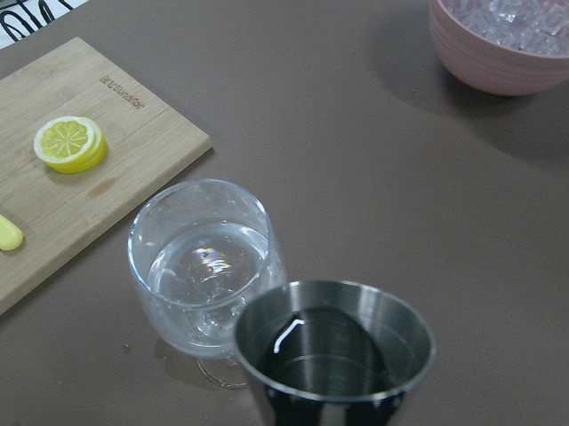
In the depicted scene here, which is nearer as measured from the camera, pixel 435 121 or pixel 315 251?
pixel 315 251

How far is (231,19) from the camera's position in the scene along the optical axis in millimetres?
558

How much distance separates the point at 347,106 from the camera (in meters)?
0.484

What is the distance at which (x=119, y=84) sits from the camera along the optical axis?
47.0 cm

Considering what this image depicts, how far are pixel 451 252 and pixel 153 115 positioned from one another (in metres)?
0.338

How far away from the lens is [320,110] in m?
0.481

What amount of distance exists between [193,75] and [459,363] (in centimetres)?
42.1

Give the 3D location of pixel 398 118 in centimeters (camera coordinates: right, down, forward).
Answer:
(13.1, -11.2, 47.7)

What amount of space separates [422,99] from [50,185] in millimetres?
417

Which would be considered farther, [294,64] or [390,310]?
[294,64]

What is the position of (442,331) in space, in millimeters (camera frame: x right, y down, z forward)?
(135, 100, 356)

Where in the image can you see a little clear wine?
(205, 266)

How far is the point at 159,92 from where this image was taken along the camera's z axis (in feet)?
1.600

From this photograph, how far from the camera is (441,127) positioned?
1.549 ft

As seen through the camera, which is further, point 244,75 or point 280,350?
point 244,75

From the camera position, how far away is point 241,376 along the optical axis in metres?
0.335

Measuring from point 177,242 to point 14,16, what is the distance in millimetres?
587

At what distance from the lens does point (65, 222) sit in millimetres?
382
